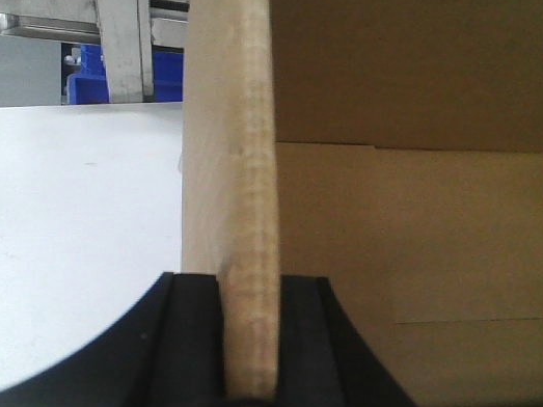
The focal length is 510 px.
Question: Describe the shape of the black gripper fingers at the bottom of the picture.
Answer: Tapered, with flat, squared-off tips.

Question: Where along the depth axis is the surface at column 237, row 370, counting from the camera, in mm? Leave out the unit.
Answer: 83

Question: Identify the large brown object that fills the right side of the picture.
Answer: It is a cardboard box.

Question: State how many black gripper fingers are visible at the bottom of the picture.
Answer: Two.

